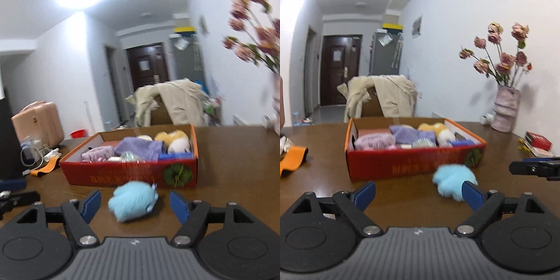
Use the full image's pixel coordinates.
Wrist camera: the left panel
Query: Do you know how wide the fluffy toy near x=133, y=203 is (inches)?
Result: Around 3.6 inches, I'd say.
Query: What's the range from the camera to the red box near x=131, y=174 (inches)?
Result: Maybe 12.8 inches.
